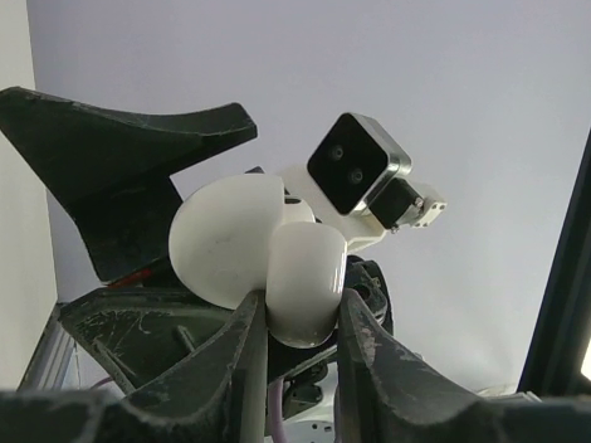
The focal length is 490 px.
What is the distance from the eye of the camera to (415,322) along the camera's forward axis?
3.052ft

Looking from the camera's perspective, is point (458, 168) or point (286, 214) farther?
point (458, 168)

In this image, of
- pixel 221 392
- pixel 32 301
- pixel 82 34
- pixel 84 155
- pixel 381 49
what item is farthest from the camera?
pixel 381 49

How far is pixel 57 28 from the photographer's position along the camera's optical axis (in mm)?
640

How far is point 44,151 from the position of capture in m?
0.19

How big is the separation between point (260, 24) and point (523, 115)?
46.9 cm

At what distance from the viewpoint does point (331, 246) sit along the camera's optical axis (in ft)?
0.42

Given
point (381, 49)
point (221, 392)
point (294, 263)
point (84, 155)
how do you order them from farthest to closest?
point (381, 49) → point (84, 155) → point (294, 263) → point (221, 392)

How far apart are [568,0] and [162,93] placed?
2.151 ft

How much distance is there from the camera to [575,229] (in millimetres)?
2276

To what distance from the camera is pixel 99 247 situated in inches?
8.89

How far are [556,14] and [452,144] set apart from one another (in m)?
0.26

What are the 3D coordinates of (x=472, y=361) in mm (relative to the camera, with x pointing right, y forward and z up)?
(368, 1001, -292)

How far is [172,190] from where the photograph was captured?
0.24m

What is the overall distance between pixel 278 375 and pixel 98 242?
104mm

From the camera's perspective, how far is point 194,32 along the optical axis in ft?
2.23

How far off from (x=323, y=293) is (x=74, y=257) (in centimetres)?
71.1

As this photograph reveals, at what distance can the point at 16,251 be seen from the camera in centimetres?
51.7

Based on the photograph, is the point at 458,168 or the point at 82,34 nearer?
the point at 82,34

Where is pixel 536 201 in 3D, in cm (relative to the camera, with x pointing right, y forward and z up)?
(44.8, 89.8, 3.6)

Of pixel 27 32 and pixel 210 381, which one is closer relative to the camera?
pixel 210 381

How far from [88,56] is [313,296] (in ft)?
2.13

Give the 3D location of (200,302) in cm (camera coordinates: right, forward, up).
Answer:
(-3.0, 15.4, -2.5)
